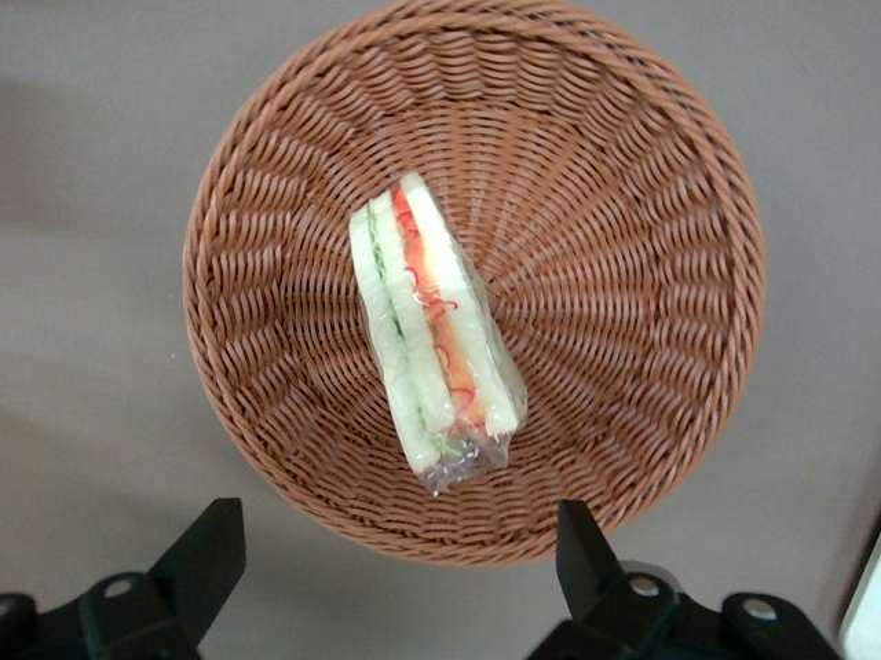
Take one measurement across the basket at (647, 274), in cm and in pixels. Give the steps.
Physical size ≈ 28.9 cm
Edge pixels: (183, 282), (763, 282)
Size in the image = 763 - 183 = 580 px
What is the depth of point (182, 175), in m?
0.31
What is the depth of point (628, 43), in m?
0.24
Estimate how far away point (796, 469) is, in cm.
34.1
